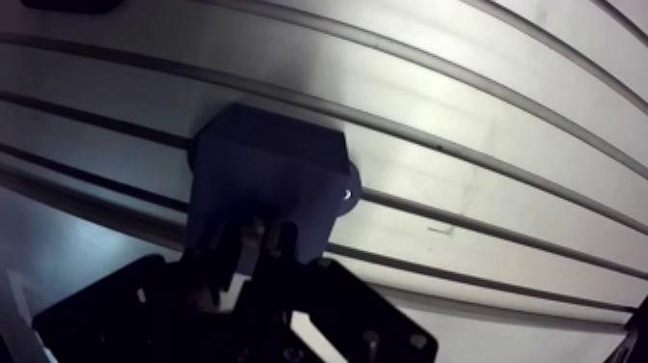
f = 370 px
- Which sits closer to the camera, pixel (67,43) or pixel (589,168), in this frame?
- pixel (67,43)
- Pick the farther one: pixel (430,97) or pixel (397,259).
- pixel (397,259)
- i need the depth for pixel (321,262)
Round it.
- approx. 13 cm
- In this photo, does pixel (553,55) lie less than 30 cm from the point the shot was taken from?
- yes
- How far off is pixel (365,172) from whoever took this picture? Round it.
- approx. 25 cm
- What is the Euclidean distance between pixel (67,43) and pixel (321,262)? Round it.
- approx. 24 cm
